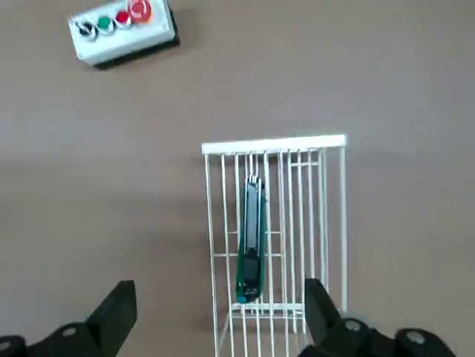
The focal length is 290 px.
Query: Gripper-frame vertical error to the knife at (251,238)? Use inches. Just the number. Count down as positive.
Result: +2.0
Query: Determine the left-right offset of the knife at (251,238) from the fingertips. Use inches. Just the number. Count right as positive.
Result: +1.0
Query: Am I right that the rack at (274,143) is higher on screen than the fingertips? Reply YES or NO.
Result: YES
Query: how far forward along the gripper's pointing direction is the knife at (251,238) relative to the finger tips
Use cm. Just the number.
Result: 22.7
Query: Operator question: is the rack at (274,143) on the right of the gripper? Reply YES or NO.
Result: YES
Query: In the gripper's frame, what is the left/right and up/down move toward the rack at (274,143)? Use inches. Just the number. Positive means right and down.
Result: [+2.0, -3.0]
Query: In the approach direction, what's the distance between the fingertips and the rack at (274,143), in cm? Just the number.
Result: 20.2
